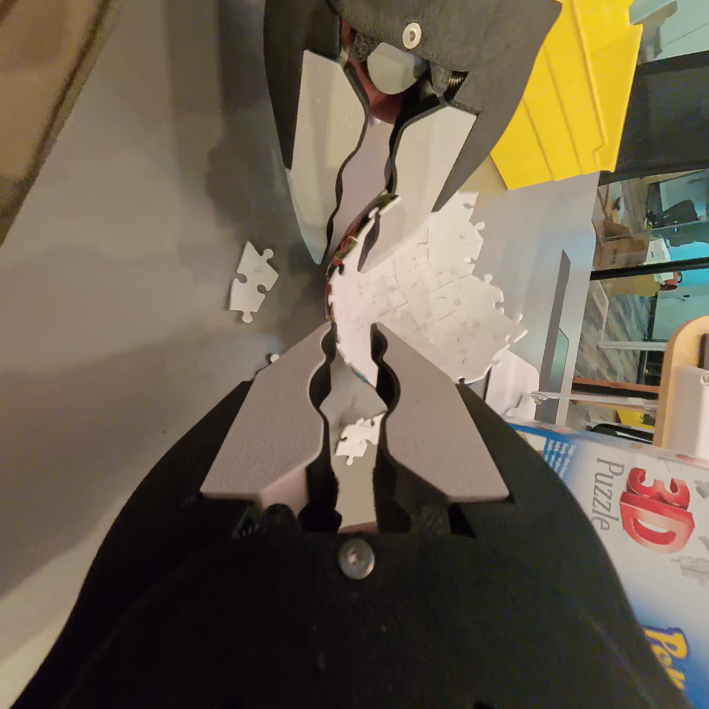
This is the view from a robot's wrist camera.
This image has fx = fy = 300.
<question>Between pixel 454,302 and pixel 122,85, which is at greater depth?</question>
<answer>pixel 454,302</answer>
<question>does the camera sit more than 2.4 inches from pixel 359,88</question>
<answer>yes</answer>
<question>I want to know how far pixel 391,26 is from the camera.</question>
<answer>3.8 inches</answer>
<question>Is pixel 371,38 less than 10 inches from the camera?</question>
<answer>yes</answer>
